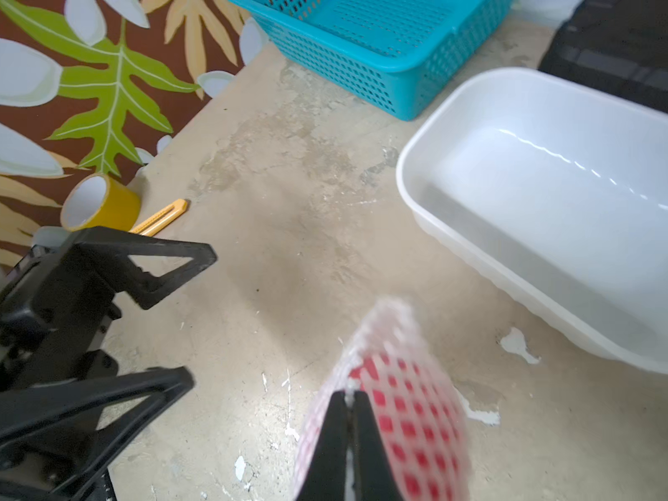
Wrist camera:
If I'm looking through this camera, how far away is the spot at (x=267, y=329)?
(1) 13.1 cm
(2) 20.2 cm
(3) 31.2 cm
3

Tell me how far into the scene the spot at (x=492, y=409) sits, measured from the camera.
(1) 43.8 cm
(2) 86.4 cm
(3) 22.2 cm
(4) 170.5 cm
3

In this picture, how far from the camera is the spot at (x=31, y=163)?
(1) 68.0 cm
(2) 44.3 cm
2

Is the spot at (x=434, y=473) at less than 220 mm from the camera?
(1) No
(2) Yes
2

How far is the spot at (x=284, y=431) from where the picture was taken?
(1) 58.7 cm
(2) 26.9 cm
2

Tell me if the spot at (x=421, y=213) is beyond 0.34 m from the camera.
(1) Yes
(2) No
2

